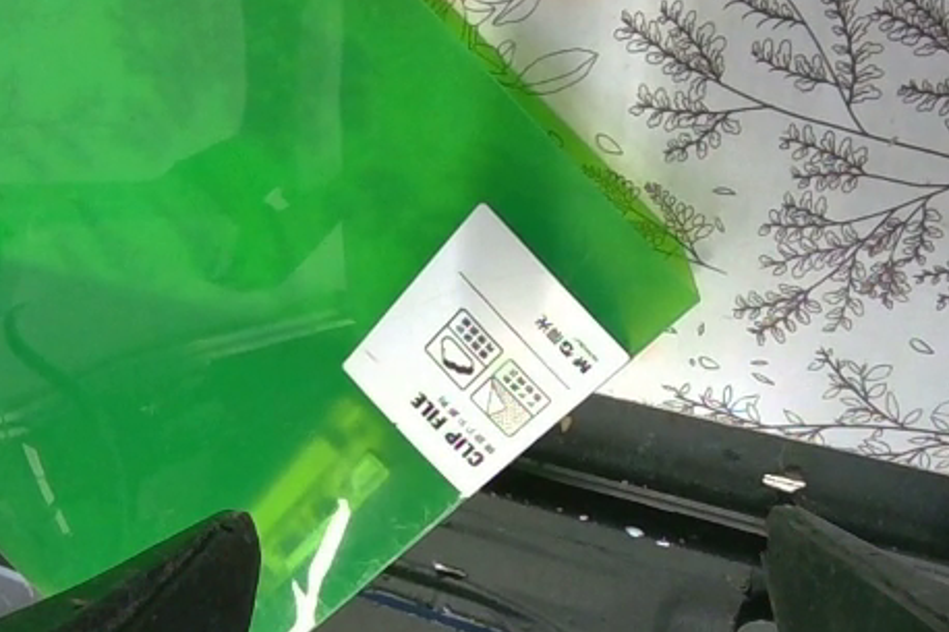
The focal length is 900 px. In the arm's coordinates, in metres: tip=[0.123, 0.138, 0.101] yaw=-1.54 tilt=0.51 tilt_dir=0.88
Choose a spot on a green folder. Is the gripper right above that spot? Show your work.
Green folder: pixel (173, 129)
Where the gripper would land: (644, 328)
Error right in the image ~ -0.144 m
Error up in the image ~ 0.031 m
Image right, in the arm's axes = (cos(yaw), sin(yaw)) = (cos(-1.54), sin(-1.54)) = (0.031, -1.000)
Image up, in the arm's axes = (-sin(yaw), cos(yaw)) = (1.000, 0.031)
Move = error right * image right + error up * image up = -0.144 * (0.031, -1.000) + 0.031 * (1.000, 0.031) = (0.027, 0.145) m
Goal = tip + move = (0.123, 0.138) + (0.027, 0.145) = (0.150, 0.283) m
Length of the move = sqrt(0.027**2 + 0.145**2) = 0.147 m
Lined up (within 0.02 m)? 0.147 >= 0.02, so no
